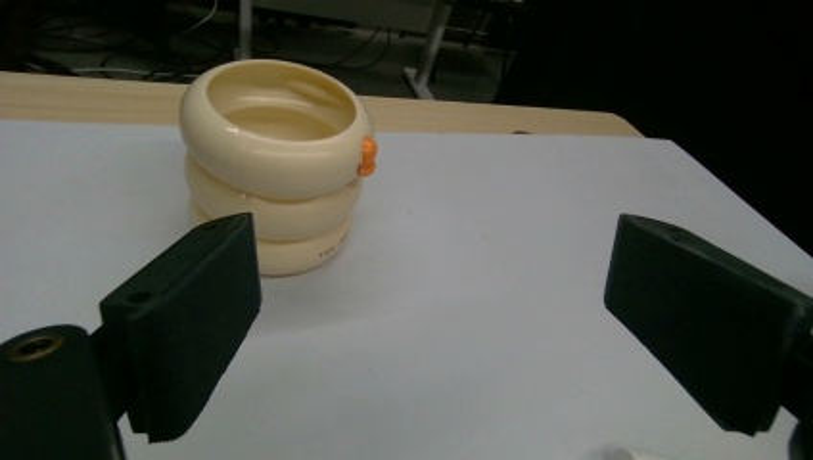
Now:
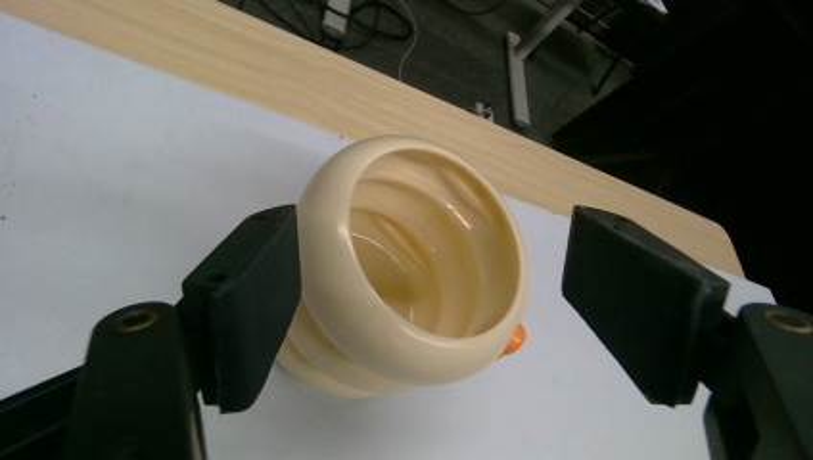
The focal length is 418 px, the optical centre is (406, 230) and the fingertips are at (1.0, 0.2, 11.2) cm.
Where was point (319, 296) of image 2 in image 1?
[200, 151]
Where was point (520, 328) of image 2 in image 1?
[369, 139]
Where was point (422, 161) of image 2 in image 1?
[271, 84]
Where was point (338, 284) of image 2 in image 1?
[207, 133]
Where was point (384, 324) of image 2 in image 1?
[243, 143]
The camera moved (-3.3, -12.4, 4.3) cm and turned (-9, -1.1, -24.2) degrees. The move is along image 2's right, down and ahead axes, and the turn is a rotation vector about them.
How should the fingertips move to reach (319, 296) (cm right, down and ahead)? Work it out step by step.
Same point in image 1: (200, 151)
Lens distortion: small
Corrected for the turn = (200, 151) rotated by (9, 1.1, 24.2) degrees = (265, 2)
Shift in y = 2 - 296 = -294 px
Pixels from centre = 2 - 230 = -228 px
Depth = (focal length * move down - pixels from centre * move ahead) / shift = (418 * (-12.4) - (-228) * 4.3) / (-294) = (-5183.2 - (-980.4)) / (-294) = -4202.8 / (-294) = 14.3 cm
Right of the camera = (x - centre x) * depth / focal length = (319 - 406) * 14.3 / 418 = -3.0 cm
Down from the camera = (y - centre y) * depth / focal length = (296 - 230) * 14.3 / 418 = 2.3 cm
Offset = (right, down, depth) - fingertips = (-3.0, 2.3, 14.3) - (1.0, 0.2, 11.2) = (-4.0, 2.1, 3.1) cm
Would the fingertips close on that exact spot? no
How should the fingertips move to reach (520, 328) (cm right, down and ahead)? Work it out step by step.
Same point in image 1: (369, 139)
Lens distortion: small
Corrected for the turn = (369, 139) rotated by (9, 1.1, 24.2) degrees = (432, 63)
Shift in y = 63 - 328 = -265 px
Pixels from centre = 63 - 230 = -167 px
Depth = (focal length * move down - pixels from centre * move ahead) / shift = (418 * (-12.4) - (-167) * 4.3) / (-265) = (-5183.2 - (-718.1)) / (-265) = -4465.1 / (-265) = 16.8 cm
Right of the camera = (x - centre x) * depth / focal length = (520 - 406) * 16.8 / 418 = 4.6 cm
Down from the camera = (y - centre y) * depth / focal length = (328 - 230) * 16.8 / 418 = 3.9 cm
Offset = (right, down, depth) - fingertips = (4.6, 3.9, 16.8) - (1.0, 0.2, 11.2) = (3.6, 3.7, 5.6) cm
Would the fingertips close on that exact spot? no
